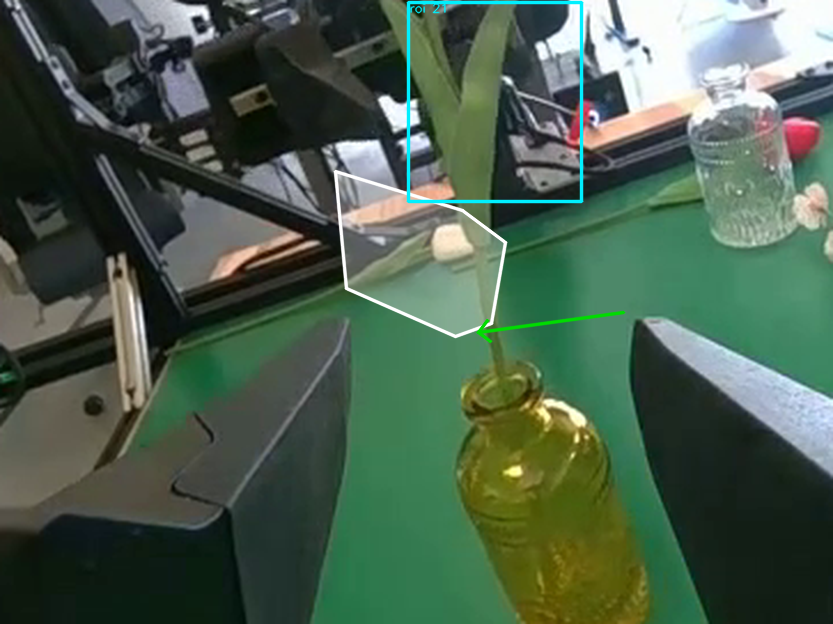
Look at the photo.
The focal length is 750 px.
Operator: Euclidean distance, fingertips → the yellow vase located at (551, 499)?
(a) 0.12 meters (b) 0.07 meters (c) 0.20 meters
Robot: (c)
